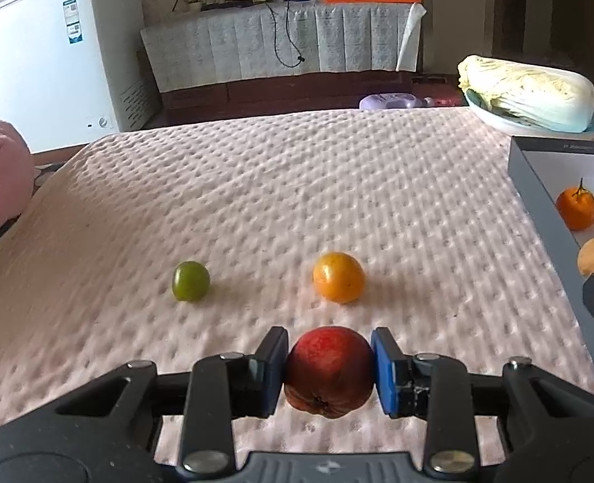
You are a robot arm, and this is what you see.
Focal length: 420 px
Operator: What's the depth to the spot at (415, 290)?
(A) 5.9 inches
(B) 11.1 inches
Robot: B
Operator: From the camera, how far is the spot at (107, 161)?
(A) 20.6 inches
(B) 62.4 inches
(C) 11.8 inches
(D) 35.9 inches
Robot: A
Operator: Could you estimate how far the spot at (288, 434) is from the camera?
(A) 14.9 inches
(B) 4.5 inches
(C) 2.5 inches
(D) 8.2 inches
Robot: D
Operator: Is the separation between the spot at (293, 420) and the camera under 13 inches?
(A) No
(B) Yes
Robot: B
Operator: Has the spot at (376, 260) got more than 28 inches of space between it and the camera?
(A) Yes
(B) No
Robot: B
Operator: Estimate the distance from the camera to the spot at (162, 16).
(A) 143.3 inches
(B) 76.8 inches
Robot: B
Operator: Could you estimate how far the spot at (120, 59) is from the camera?
(A) 64.8 inches
(B) 16.7 inches
(C) 32.9 inches
(D) 127.8 inches
Robot: A
